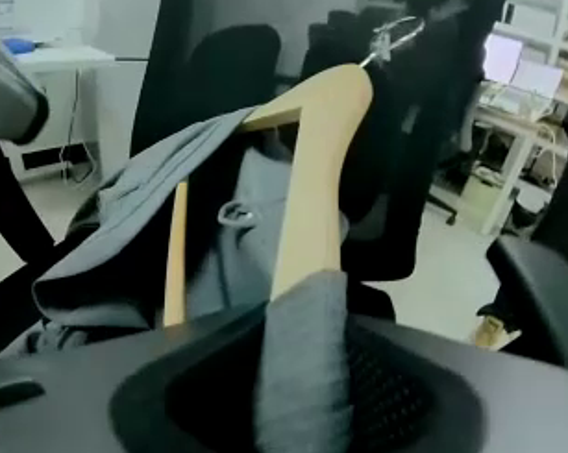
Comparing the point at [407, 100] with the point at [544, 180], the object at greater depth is the point at [544, 180].
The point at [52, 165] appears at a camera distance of 45in.
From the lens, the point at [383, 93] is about 11in away.
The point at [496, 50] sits 55in from the camera.
